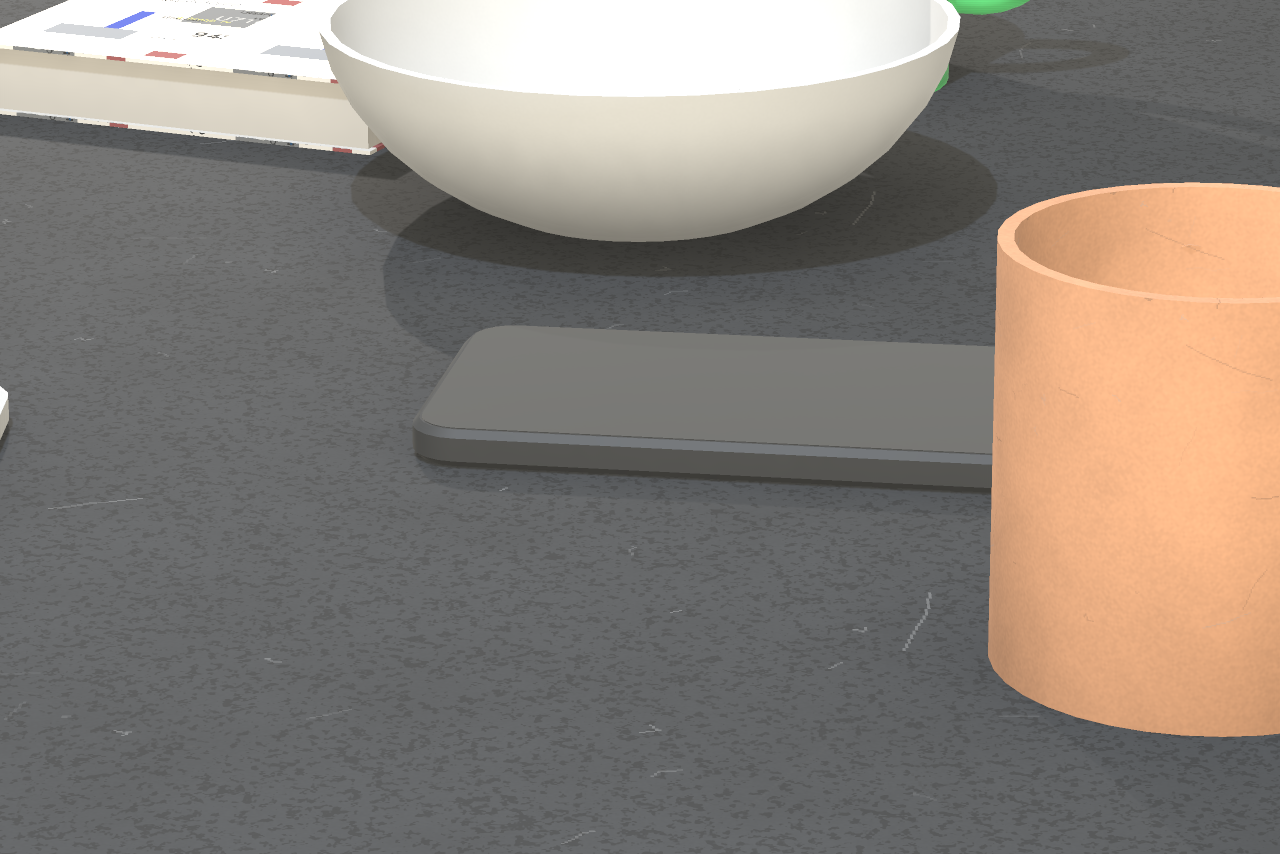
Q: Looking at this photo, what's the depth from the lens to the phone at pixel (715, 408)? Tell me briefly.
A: That's 36.5 inches.
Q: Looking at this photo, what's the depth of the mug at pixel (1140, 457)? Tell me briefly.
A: That's 30.1 inches.
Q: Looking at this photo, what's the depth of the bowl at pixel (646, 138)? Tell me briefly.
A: That's 40.3 inches.
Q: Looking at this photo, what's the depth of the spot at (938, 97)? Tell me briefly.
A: That's 47.5 inches.
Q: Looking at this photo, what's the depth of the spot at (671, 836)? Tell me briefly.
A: That's 29.0 inches.
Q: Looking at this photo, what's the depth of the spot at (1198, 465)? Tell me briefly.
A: That's 30.0 inches.
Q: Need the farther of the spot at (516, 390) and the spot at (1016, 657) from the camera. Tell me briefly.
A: Farther: the spot at (516, 390)
